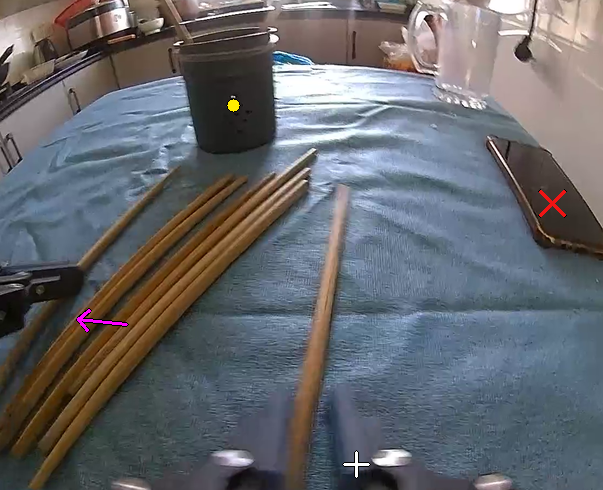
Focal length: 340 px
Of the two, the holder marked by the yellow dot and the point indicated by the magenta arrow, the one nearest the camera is the point indicated by the magenta arrow.
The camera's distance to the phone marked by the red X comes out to 22cm.
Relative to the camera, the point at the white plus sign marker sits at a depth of 7cm.
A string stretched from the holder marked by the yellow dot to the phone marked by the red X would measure 27cm.
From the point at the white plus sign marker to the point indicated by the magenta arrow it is 16cm.
